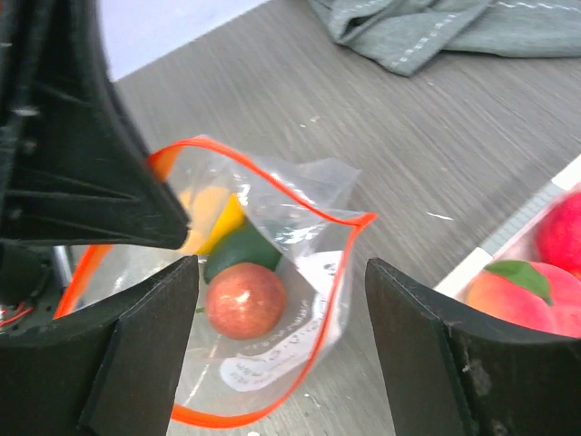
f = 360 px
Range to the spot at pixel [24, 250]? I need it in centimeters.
38.5
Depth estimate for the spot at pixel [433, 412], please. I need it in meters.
0.082
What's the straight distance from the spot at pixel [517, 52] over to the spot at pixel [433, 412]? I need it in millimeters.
469
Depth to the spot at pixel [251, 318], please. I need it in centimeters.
25.8
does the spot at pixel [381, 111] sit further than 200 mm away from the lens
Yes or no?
Yes.
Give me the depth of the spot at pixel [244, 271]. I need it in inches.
10.9
